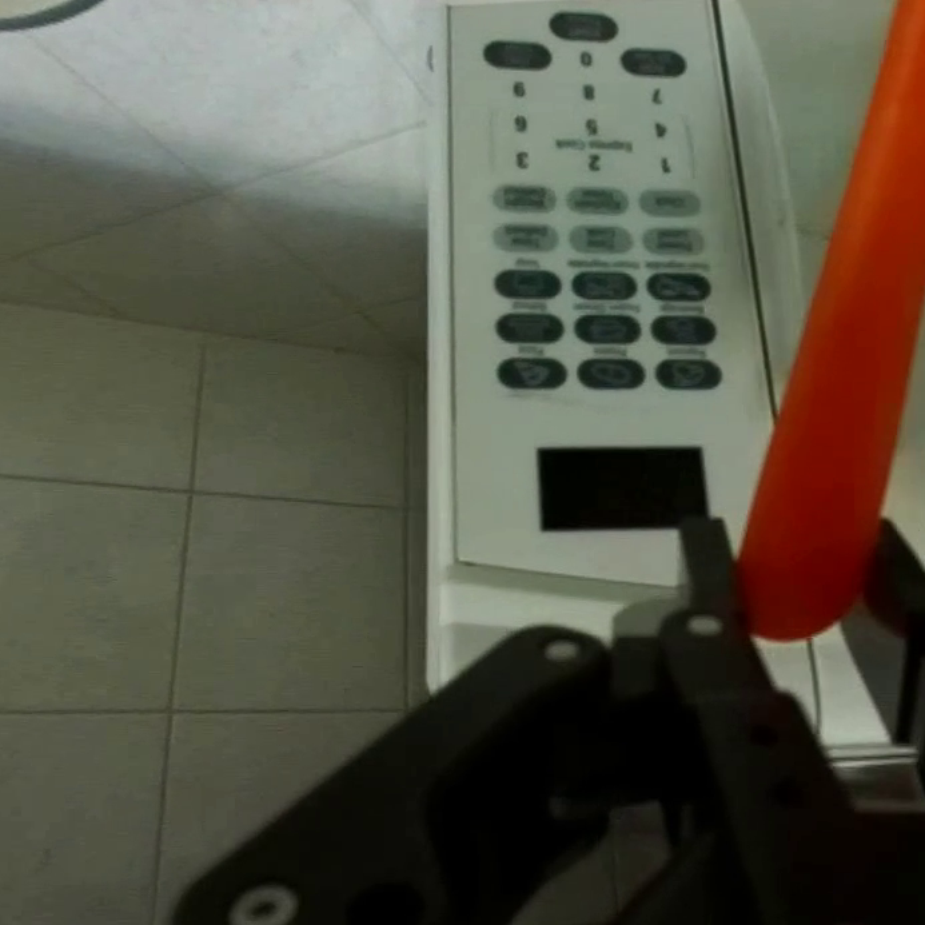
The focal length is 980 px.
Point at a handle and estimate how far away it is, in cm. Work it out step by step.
Position in the image: (857, 330)
Opposite edges: (811, 301), (919, 328)
Size in pixels = √((919 − 811)² + (328 − 301)²) = 111 px
Actual size ≈ 1.7 cm
Depth = focal length × actual size ÷ size in pixels = 980 × 1.7 ÷ 111 = 15.0 cm
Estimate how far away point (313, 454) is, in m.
0.531
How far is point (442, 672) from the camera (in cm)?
20.4
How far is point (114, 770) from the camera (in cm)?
43.6
